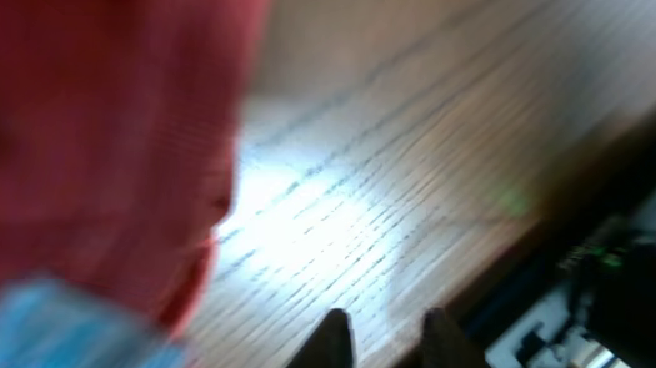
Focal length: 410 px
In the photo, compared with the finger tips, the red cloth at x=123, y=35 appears higher.
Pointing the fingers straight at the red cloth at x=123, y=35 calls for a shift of 7.6 cm to the left and 6.0 cm up.
